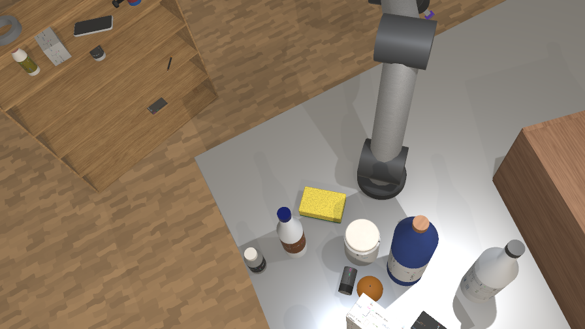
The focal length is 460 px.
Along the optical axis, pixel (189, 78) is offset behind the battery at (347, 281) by 108.4 cm.
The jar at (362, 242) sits 104.5 cm from the camera.
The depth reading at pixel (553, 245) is 99.4 cm.
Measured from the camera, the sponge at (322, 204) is 119.2 cm away.
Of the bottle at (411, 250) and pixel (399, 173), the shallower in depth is the bottle at (411, 250).
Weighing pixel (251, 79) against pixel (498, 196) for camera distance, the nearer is pixel (498, 196).
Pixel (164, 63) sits 201.6 cm from the camera.
